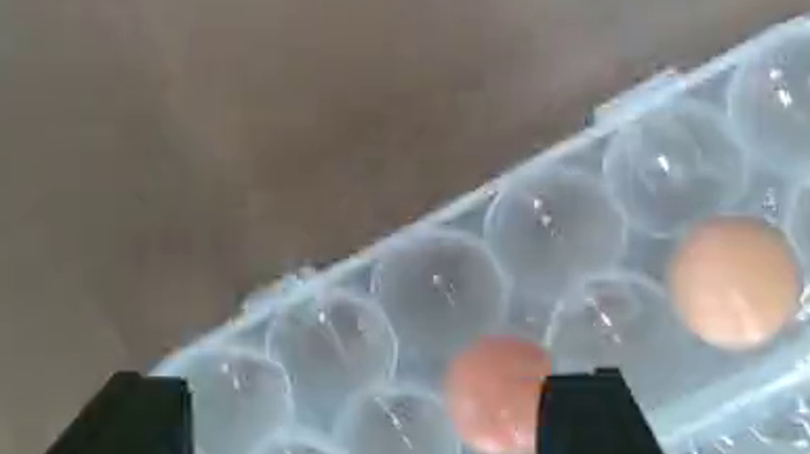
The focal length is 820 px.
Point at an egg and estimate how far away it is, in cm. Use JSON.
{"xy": [733, 272], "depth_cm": 27.2}
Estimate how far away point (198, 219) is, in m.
0.326
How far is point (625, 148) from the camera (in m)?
0.285
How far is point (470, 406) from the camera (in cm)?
28.9
